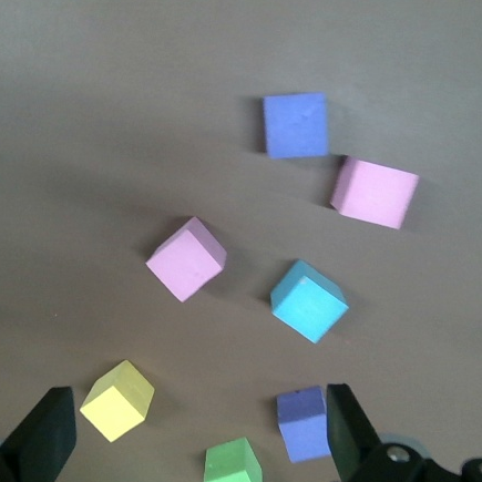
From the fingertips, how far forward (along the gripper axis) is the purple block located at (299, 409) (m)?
0.353m
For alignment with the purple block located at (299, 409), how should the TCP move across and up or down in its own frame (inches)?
4.0in to the right; 8.0in down
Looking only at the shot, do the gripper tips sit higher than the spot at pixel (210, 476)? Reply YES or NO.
YES
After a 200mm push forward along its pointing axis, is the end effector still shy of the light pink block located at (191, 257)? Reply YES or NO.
YES
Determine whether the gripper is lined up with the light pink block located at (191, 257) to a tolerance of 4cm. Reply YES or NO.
YES
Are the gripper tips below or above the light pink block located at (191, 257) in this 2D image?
below
